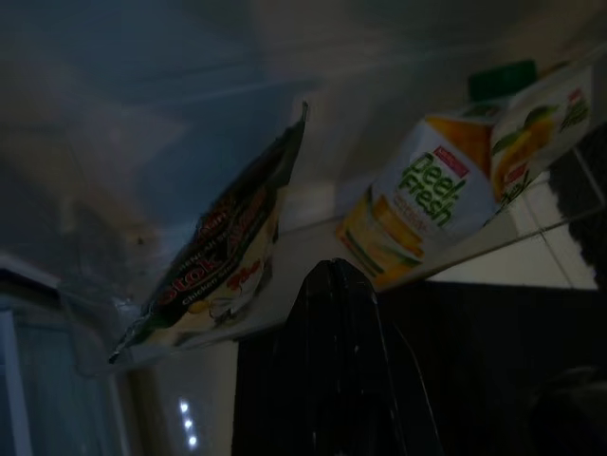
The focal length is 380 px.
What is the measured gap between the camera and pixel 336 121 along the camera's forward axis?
24.9cm

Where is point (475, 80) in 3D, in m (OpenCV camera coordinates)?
(0.086, -0.073, 0.187)

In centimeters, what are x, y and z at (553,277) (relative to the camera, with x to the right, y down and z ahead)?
(52.7, 10.4, 78.4)

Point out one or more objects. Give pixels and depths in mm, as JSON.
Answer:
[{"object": "dark snack packet", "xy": [213, 257], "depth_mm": 210}]

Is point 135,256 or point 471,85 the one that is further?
point 135,256

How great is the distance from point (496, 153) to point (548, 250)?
77.6cm

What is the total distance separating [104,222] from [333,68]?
198mm

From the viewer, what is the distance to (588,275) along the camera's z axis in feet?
2.621

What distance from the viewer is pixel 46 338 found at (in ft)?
1.293

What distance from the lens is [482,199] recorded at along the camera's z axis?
7.45 inches

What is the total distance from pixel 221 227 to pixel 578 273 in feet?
2.867

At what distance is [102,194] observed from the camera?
0.799ft

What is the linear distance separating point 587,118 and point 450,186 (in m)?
0.072

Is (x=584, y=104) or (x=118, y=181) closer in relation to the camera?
(x=584, y=104)

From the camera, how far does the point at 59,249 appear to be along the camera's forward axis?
0.231 metres

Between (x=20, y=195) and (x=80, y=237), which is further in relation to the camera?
(x=80, y=237)

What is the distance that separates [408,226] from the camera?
23.6 cm

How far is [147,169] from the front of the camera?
0.761 ft
